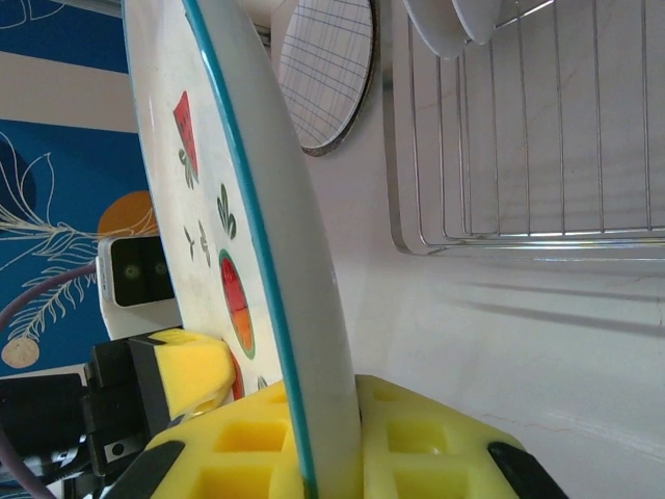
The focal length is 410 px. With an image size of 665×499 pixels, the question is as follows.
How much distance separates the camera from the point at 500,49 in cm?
39.9

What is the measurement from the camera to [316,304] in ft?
0.186

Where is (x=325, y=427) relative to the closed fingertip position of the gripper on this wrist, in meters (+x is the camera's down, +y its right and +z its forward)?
(-0.008, -0.002, -0.036)

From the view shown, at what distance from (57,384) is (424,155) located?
419 mm

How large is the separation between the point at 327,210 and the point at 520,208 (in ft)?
1.109

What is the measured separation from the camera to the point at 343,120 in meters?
0.584

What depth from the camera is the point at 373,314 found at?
582mm

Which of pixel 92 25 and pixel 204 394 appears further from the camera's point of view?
pixel 92 25

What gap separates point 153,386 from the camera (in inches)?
7.69

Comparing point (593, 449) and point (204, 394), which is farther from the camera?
point (593, 449)

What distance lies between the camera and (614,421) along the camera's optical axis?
32.8 cm

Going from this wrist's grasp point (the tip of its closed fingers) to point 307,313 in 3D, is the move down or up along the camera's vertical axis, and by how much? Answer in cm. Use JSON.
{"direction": "up", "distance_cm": 2.5}

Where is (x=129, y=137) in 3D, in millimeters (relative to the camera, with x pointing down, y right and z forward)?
(-206, -371, 748)

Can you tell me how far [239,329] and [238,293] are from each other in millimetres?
20

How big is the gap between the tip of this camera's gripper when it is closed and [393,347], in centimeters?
47.2

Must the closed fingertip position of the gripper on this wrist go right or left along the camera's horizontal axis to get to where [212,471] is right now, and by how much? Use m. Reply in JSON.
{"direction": "left", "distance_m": 0.018}

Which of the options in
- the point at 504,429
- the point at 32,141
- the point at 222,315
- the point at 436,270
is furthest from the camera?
the point at 32,141

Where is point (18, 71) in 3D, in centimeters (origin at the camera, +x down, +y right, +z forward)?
(-28.9, -50.7, 65.7)

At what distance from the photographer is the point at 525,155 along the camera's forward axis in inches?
14.93

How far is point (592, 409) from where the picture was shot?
342mm

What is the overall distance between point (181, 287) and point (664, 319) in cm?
33.9

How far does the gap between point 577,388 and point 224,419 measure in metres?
0.376

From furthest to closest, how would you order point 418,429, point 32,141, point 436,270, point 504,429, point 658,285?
point 32,141 > point 436,270 > point 504,429 > point 658,285 > point 418,429

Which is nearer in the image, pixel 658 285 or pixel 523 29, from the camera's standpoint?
pixel 658 285

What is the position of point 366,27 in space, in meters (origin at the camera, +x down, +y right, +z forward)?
(-0.292, 0.047, 0.534)

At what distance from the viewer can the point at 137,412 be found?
0.222m
